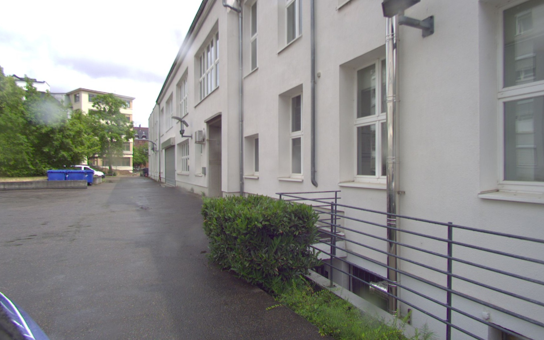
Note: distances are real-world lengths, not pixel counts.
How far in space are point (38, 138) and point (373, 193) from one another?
32628 mm

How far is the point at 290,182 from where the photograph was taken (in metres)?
8.33

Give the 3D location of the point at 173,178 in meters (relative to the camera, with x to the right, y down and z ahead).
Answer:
(-7.88, 0.65, 24.37)

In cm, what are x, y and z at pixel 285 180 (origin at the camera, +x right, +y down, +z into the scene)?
(38, 28, 857)

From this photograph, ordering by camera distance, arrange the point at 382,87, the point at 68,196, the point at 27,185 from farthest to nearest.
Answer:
1. the point at 27,185
2. the point at 68,196
3. the point at 382,87

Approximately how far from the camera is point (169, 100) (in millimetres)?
27264

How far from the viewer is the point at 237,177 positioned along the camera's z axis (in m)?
11.6

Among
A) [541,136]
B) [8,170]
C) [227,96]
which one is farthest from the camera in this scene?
[8,170]

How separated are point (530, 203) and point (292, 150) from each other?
614 cm

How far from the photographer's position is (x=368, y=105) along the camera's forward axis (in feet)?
24.2

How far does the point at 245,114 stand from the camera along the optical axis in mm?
11340

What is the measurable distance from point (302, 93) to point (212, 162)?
7.02 metres

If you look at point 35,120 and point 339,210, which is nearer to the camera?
point 339,210

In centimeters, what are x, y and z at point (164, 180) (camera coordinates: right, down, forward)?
(-1054, 98, 2994)

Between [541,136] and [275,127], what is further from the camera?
[275,127]

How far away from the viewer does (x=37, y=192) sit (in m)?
18.7

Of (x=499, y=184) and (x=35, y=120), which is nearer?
(x=499, y=184)

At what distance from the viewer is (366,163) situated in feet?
23.0

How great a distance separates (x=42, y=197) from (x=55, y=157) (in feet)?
45.1

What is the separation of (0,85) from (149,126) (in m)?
18.2

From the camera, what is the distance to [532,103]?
4256 millimetres

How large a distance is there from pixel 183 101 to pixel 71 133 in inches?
539

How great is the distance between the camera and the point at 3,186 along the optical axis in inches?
726
